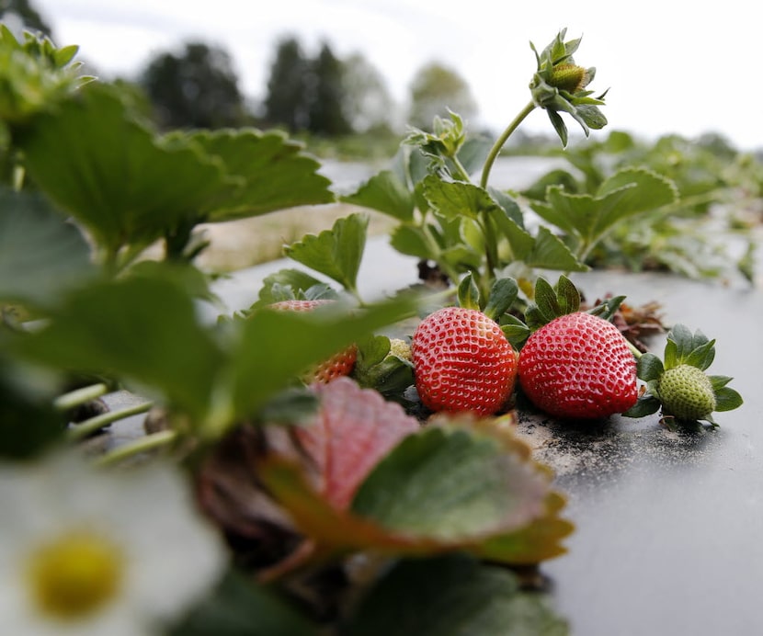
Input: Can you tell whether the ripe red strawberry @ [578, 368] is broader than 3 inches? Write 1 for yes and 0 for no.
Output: 0
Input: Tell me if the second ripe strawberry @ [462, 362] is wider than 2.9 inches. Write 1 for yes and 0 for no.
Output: 0
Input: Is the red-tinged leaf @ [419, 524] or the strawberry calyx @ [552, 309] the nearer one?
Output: The red-tinged leaf
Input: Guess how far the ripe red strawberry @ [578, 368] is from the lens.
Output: About 11.6 inches
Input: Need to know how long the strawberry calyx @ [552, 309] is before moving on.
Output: About 1.6 inches
